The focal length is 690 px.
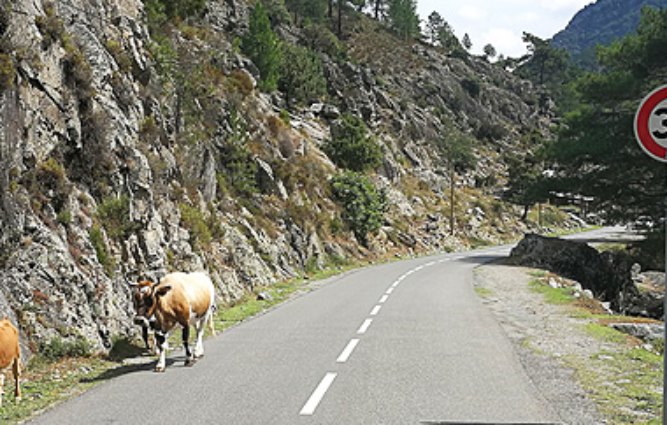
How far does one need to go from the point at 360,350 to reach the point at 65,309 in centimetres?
584

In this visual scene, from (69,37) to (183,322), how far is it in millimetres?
10475

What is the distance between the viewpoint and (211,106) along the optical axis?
39.9m

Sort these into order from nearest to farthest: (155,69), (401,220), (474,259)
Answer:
1. (155,69)
2. (474,259)
3. (401,220)

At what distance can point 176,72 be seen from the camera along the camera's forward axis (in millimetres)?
32602

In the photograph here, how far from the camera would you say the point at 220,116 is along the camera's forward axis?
133ft

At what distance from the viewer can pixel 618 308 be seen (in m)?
33.7

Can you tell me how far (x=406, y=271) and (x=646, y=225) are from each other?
11714mm

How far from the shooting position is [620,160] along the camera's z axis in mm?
34277

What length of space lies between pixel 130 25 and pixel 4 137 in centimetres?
1320

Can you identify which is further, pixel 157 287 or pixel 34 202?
pixel 34 202

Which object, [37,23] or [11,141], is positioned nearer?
[11,141]

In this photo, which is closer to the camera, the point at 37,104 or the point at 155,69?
the point at 37,104

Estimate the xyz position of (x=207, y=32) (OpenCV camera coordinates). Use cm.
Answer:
(-1054, -1493, 5622)

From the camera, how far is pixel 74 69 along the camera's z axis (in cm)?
1845

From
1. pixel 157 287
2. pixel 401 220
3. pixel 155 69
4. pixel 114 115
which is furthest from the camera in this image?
pixel 401 220

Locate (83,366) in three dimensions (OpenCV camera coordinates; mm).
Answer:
(-4624, 2836, 12168)

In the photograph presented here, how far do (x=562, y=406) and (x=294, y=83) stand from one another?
217 ft

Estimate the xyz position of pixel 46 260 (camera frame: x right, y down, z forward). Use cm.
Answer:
(-592, 100, 1351)

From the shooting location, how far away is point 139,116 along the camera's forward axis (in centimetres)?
2318

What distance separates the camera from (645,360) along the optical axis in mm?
12544

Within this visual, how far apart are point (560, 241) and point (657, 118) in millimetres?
34701

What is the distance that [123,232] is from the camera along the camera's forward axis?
59.9ft
